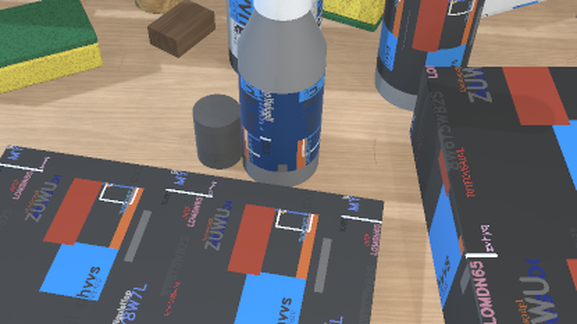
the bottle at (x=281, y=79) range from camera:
0.372 metres
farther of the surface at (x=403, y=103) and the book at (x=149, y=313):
the surface at (x=403, y=103)
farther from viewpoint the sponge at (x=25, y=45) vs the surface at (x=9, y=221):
the sponge at (x=25, y=45)
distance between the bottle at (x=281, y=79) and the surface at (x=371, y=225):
0.099 metres
